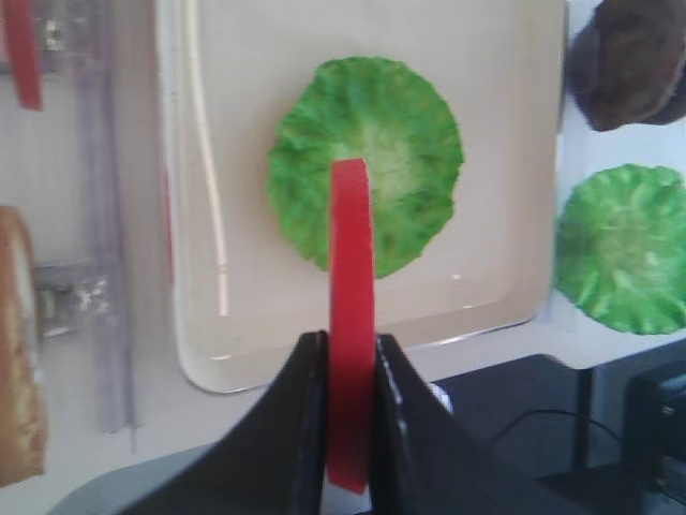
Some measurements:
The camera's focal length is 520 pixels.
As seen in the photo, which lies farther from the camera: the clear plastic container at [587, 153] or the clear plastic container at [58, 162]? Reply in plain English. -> The clear plastic container at [587, 153] is more distant.
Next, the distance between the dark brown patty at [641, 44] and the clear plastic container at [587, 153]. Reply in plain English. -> My estimate is 3.4 inches.
